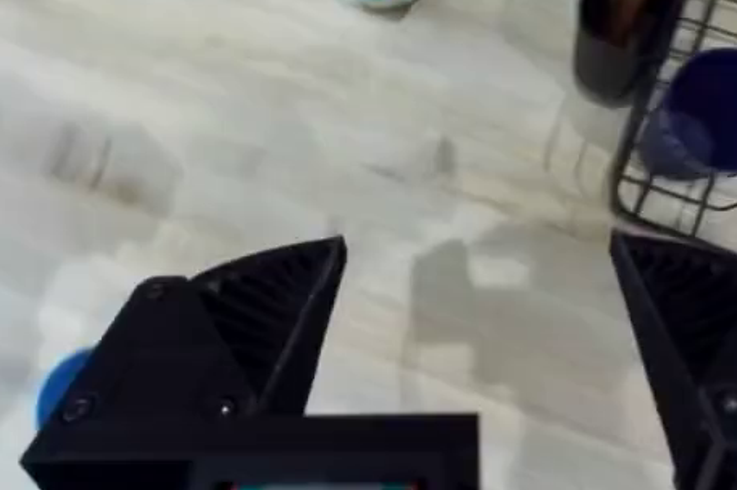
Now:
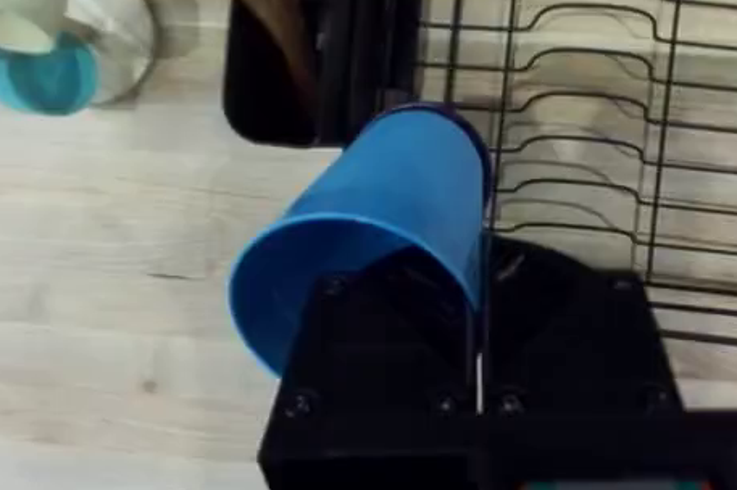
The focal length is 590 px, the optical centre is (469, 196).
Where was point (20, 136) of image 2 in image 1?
[288, 16]
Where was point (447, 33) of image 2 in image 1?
[694, 32]
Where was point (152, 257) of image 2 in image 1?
[374, 152]
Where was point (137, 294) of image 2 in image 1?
[350, 182]
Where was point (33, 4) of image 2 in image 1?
out of view
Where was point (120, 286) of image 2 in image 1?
[335, 170]
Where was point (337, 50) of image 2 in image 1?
out of view
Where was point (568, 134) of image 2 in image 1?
out of view
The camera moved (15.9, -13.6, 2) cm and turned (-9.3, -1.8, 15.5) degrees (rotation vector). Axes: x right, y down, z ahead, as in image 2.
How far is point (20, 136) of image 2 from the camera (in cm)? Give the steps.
In image 1: (288, 16)
Lens distortion: small
With the camera's turn undone = (288, 16) rotated by (9.3, 1.8, -15.5) degrees = (242, -34)
Disparity in x = 242 - 20 = 222 px
Pixels from centre = 242 - 469 = -227 px
Depth = (focal length × move right - pixels from centre × move ahead) / disparity = (590 × 15.9 - (-227) × 2) / 222 = (9381 - (-454)) / 222 = 9835 / 222 = 44.3 cm
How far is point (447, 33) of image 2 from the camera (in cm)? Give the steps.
In image 1: (694, 32)
Lens distortion: small
With the camera's turn undone = (694, 32) rotated by (9.3, 1.8, -15.5) degrees = (662, -142)
Disparity in x = 662 - 447 = 215 px
Pixels from centre = 662 - 469 = 193 px
Depth = (focal length × move right - pixels from centre × move ahead) / disparity = (590 × 15.9 - 193 × 2) / 215 = (9381 - 386) / 215 = 8995 / 215 = 41.8 cm
